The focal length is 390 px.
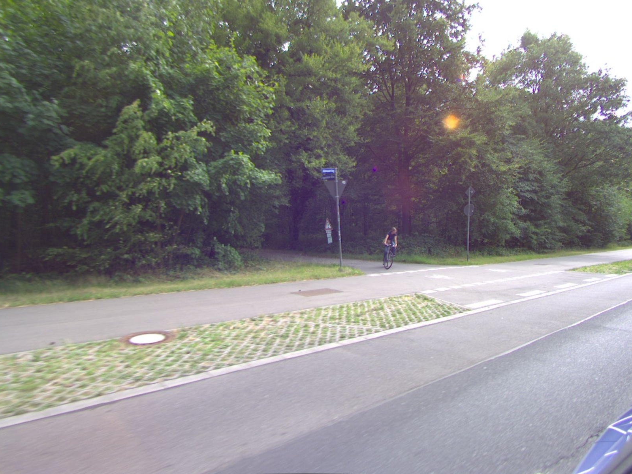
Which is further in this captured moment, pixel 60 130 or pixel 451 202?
pixel 451 202

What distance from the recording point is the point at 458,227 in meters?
25.1

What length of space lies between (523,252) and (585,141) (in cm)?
1583

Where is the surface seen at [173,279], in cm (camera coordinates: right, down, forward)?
(-400, 116, 1095)

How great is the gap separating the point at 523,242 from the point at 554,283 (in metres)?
21.0

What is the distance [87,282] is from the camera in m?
9.45

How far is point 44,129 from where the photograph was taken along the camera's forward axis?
9.10 m

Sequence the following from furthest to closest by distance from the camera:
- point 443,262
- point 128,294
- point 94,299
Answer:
point 443,262 → point 128,294 → point 94,299

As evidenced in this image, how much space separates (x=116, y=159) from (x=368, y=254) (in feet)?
48.1

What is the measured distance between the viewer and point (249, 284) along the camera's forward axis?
34.2ft

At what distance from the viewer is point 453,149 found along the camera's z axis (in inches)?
829

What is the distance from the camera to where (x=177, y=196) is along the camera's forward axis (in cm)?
1019

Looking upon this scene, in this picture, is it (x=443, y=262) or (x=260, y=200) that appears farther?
(x=443, y=262)

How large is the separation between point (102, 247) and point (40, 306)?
3188mm

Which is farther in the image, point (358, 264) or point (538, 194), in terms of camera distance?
point (538, 194)

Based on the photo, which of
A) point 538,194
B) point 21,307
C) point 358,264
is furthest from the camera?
point 538,194

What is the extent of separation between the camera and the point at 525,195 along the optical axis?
2753 centimetres

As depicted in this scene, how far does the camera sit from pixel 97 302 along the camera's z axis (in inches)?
303

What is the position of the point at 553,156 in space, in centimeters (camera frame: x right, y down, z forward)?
(2042, -670, 3425)

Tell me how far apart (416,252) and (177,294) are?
15731 mm

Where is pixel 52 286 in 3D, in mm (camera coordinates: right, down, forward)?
(-6058, 1108, 8882)

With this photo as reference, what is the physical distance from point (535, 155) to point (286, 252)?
18.3 m

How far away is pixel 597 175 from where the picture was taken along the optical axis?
32848 mm
